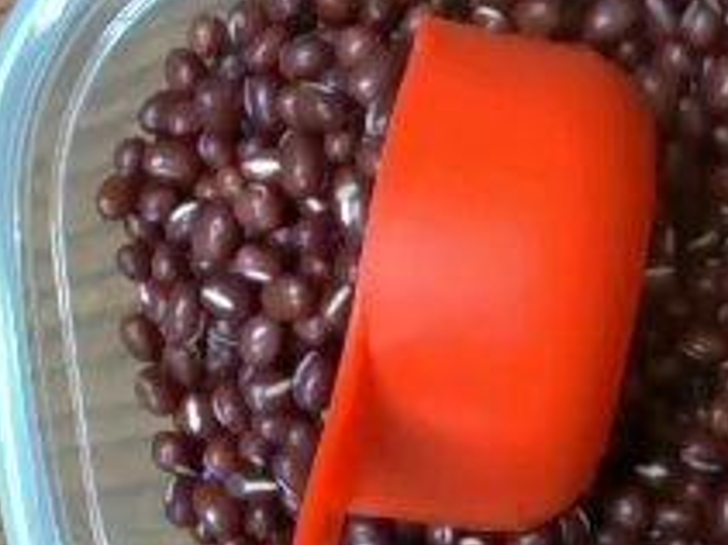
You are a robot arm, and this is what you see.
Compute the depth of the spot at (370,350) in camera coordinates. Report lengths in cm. 11.7
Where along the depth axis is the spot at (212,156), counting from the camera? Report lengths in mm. 152
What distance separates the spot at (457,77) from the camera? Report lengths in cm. 12.5
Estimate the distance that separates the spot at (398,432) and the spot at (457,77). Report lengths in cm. 3.9
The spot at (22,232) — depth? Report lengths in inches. 5.9
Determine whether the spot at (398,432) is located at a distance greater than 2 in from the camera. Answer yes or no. Yes.
